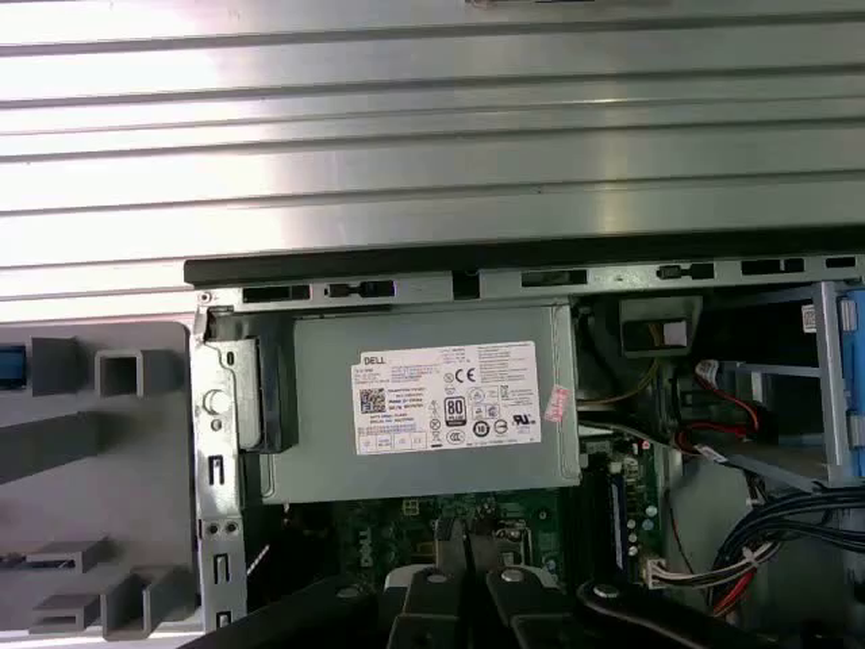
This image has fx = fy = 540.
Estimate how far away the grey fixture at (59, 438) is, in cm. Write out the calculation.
True size ≈ 3.1 cm
Edge pixels: (54, 418), (66, 464)
Size in pixels = √((66 - 54)² + (464 - 418)²) = 48 px
Depth = focal length × true size / size in pixels = 540 × 3.1 / 48 = 34.9 cm
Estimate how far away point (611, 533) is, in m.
0.353
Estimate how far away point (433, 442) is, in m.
0.222
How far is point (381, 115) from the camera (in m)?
0.381
